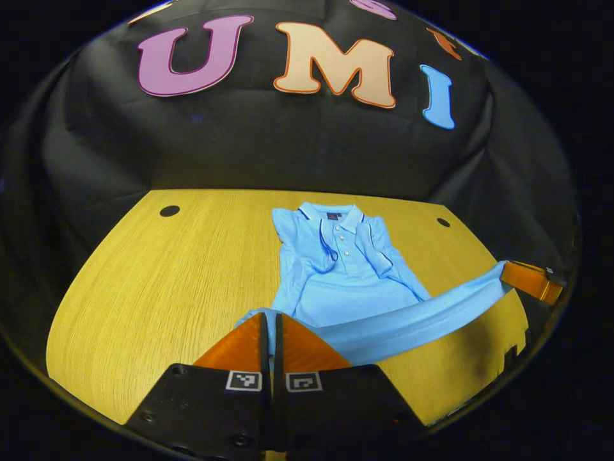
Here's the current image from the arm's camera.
Looking through the camera, the wooden table located at <166, 282> is about 10.4 in away.
The real-world distance between the light blue polo shirt located at <342, 269> and the wooden table located at <166, 282> is approximately 11.8 in.
Straight-line distance, the point at <112, 301> to the black cloth wall located at <262, 147>: 20.0 in.
The light blue polo shirt located at <342, 269> sits 13.6 in from the camera.
